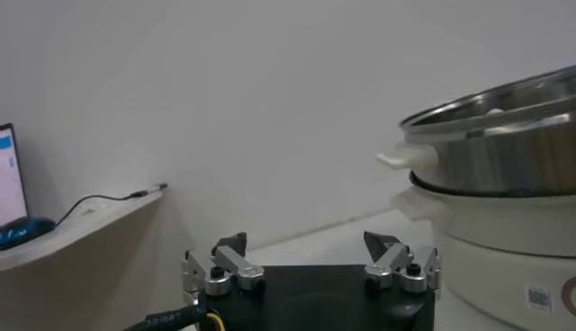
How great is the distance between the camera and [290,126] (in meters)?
0.679

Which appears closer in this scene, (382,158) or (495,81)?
(382,158)

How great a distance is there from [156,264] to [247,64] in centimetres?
54.5

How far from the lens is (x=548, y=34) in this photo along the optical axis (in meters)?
0.628

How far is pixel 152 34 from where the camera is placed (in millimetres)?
657

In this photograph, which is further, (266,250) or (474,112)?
(266,250)

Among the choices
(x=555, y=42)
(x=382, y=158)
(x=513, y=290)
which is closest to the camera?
(x=513, y=290)

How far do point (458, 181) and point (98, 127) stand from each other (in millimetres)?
755

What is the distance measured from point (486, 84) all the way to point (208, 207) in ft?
2.286

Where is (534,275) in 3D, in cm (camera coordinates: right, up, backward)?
(21.2, -9.4, -25.5)

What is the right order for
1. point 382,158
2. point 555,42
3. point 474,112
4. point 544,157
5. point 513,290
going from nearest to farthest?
point 544,157 → point 513,290 → point 382,158 → point 474,112 → point 555,42

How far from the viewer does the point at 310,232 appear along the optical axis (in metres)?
0.710

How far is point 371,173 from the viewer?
2.263 ft

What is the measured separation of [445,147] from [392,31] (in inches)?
17.70

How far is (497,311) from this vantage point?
294 mm

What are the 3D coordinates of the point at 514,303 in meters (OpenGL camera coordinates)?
(0.210, -0.127, -0.275)

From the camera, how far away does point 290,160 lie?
2.269 ft

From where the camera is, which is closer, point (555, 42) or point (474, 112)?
point (474, 112)

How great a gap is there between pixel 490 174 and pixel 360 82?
44.6 centimetres

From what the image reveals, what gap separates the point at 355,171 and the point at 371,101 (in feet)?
0.534

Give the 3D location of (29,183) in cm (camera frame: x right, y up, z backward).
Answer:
(-65.4, -3.7, -73.1)

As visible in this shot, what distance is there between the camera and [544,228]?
24.1 cm

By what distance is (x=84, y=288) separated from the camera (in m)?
0.768
